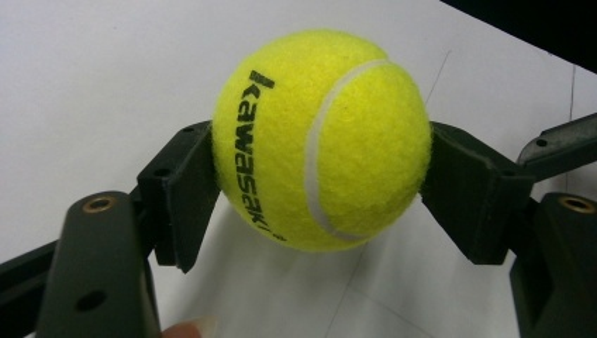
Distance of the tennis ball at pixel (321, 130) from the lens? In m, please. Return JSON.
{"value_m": 0.064}
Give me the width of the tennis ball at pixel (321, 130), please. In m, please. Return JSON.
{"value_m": 0.055}
